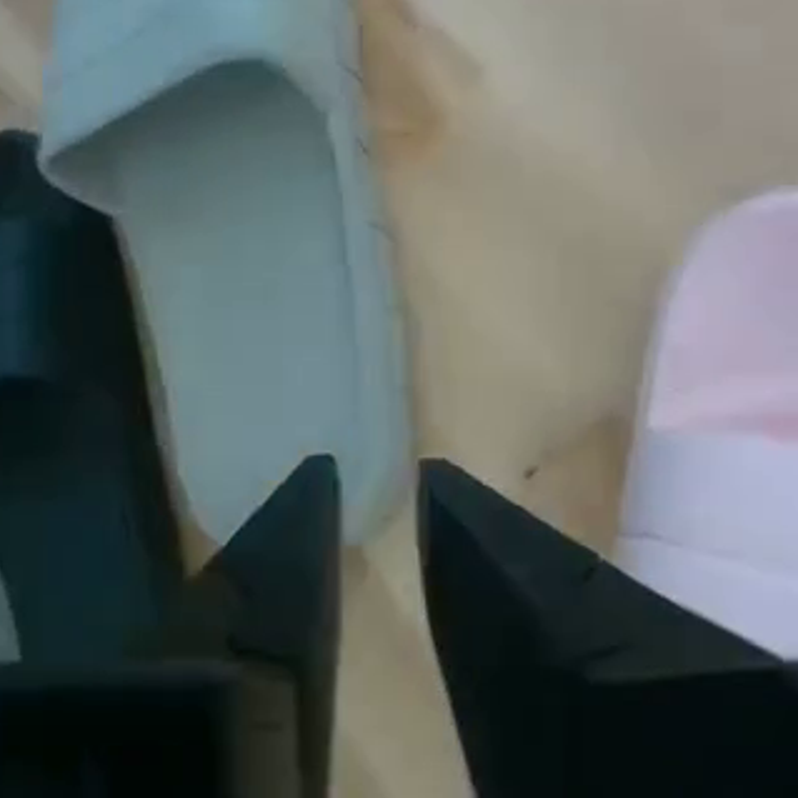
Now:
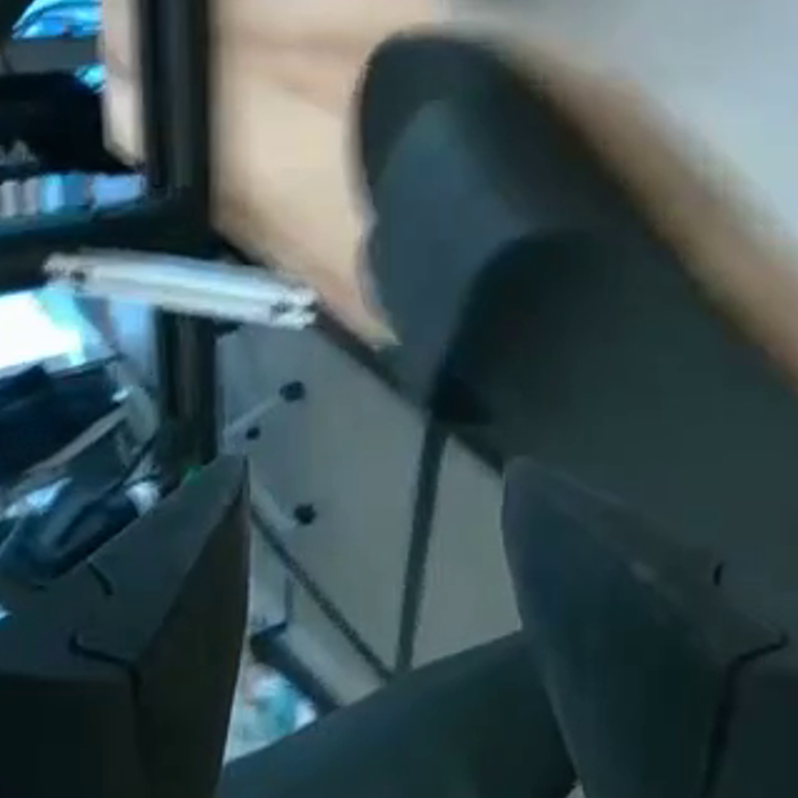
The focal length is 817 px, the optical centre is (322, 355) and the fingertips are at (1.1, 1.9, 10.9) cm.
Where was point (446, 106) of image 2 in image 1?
[25, 227]
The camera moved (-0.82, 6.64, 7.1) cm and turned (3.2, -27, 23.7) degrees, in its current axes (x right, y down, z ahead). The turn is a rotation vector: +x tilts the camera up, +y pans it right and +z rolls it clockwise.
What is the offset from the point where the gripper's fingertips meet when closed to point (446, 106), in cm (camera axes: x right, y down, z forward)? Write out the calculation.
In image 1: (25, 227)
Lens distortion: small
With the camera's turn undone = (25, 227) rotated by (-3.2, 27, -23.7) degrees = (397, 324)
Disparity in y = 324 − 106 = 218 px
Pixels from centre = 324 − 355 = -31 px
Depth = (focal length × move down − pixels from centre × move ahead) / disparity = (817 × 6.64 − (-31) × 7.1) / 218 = (5424.88 − (-220.1)) / 218 = 5644.98 / 218 = 25.9 cm
Right of the camera = (x − centre x) × depth / focal length = (446 − 322) × 25.9 / 817 = 3.9 cm
Down from the camera = (y − centre y) × depth / focal length = (106 − 355) × 25.9 / 817 = -7.9 cm
Offset = (right, down, depth) − fingertips = (3.9, -7.9, 25.9) − (1.1, 1.9, 10.9) = (2.8, -9.8, 15.0) cm
Would the fingertips close on that exact spot? no
